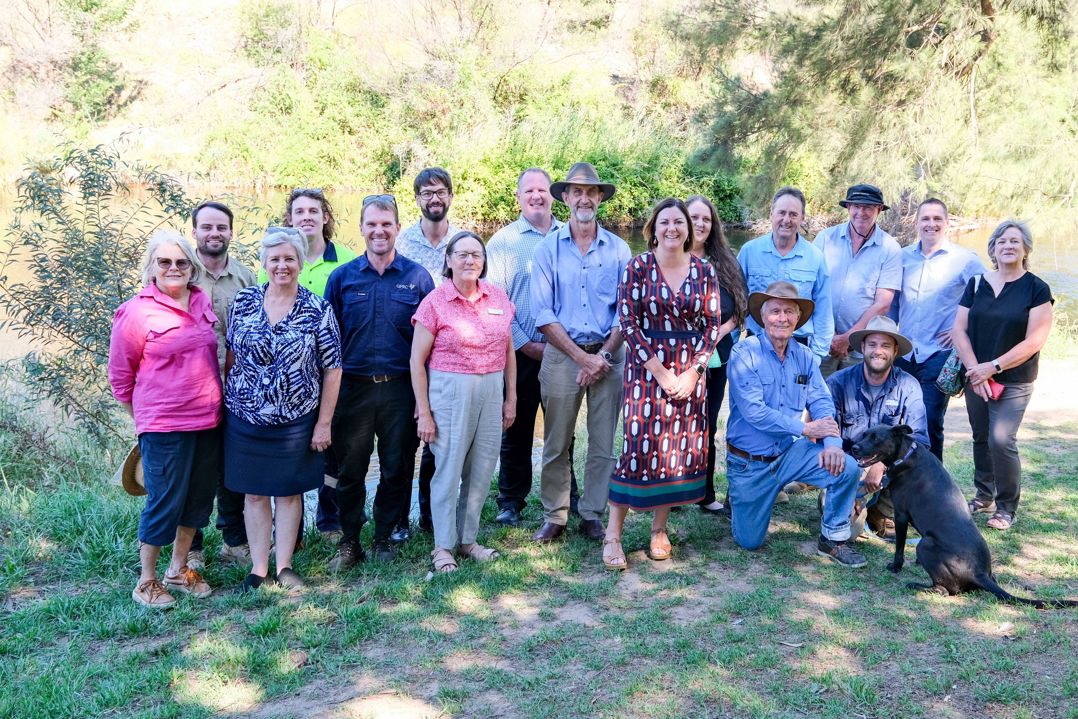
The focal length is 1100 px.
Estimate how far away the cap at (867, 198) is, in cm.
615.0
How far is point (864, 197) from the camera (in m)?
6.080
